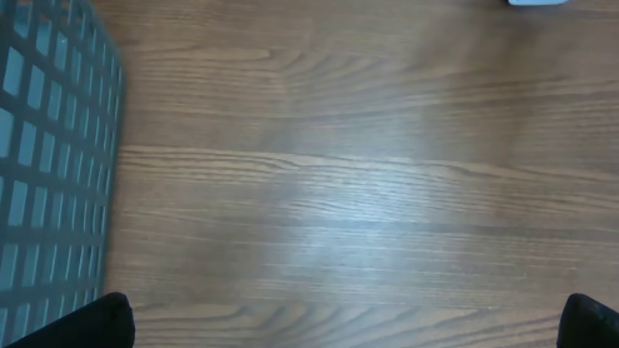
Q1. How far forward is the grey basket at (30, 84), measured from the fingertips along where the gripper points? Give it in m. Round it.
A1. 0.17 metres

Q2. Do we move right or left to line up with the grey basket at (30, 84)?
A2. left

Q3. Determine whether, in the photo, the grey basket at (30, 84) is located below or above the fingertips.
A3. above

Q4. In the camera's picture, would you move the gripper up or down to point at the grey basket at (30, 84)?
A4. up

